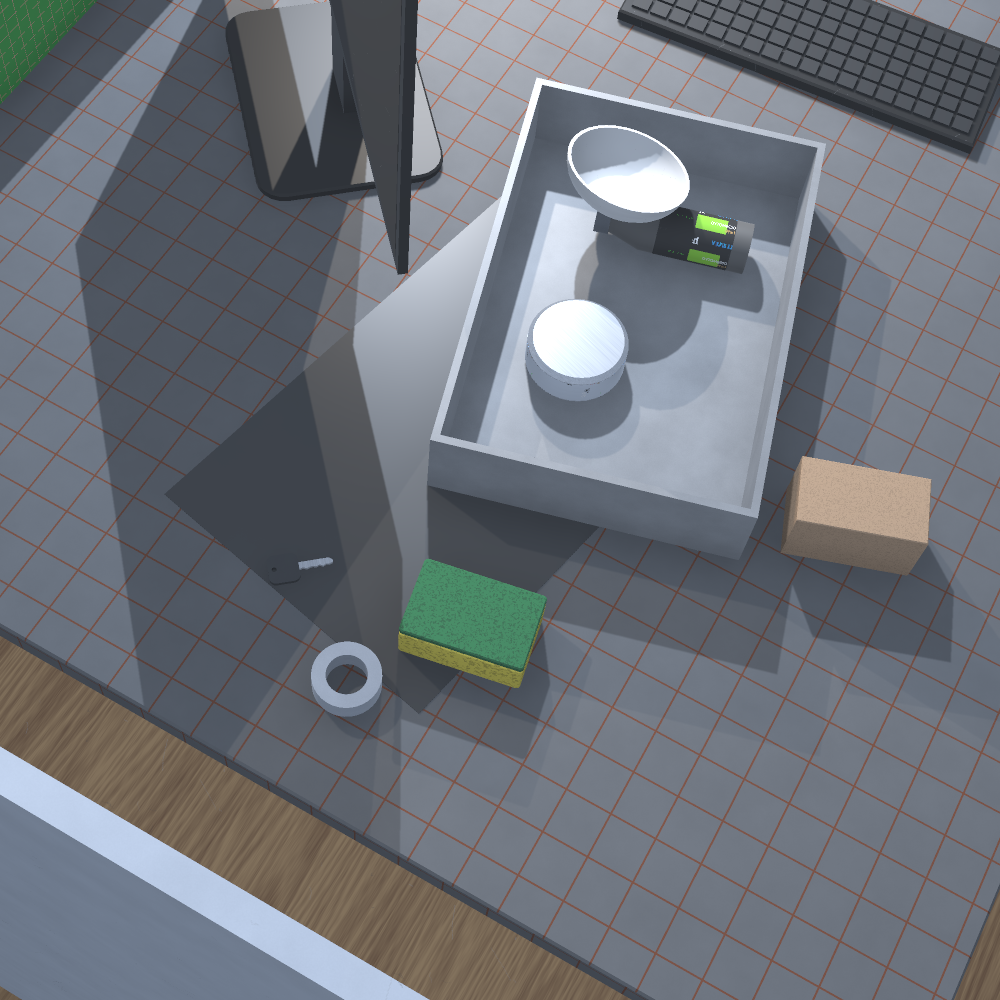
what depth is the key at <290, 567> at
1.33 m
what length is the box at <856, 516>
0.11 m
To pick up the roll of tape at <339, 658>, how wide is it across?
0.05 m
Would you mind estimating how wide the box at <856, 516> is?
0.08 m
